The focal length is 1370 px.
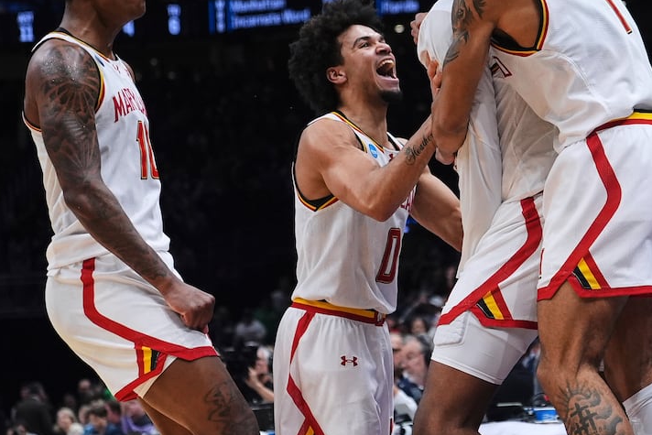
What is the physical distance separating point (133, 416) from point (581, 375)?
1199cm

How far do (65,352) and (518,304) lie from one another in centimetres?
2177

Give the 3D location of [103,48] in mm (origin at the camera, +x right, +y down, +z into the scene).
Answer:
(-684, -521, 4317)

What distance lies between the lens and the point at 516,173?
372 centimetres

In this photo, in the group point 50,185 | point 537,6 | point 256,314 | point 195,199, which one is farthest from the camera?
point 195,199

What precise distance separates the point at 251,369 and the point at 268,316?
1215cm

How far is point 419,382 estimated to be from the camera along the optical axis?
992 cm

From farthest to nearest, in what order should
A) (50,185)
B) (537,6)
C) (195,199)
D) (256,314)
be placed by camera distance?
(195,199), (256,314), (50,185), (537,6)

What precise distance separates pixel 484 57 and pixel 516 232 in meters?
0.49

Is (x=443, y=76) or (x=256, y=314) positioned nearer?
(x=443, y=76)

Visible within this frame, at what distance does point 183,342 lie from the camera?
13.1 ft

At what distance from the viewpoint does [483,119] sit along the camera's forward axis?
370 cm

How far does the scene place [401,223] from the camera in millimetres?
4468

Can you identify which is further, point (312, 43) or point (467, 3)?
point (312, 43)

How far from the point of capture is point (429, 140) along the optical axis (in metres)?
3.68

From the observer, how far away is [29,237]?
25.7 meters

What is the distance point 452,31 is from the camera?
3.56 meters

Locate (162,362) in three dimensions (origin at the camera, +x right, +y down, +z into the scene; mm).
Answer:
(-469, 417, 3980)

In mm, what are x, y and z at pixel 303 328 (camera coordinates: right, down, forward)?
(-70, 350, 4328)

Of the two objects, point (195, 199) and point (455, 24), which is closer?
point (455, 24)

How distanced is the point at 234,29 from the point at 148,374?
82.6 ft

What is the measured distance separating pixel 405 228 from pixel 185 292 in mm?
835

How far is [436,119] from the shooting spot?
11.7 ft
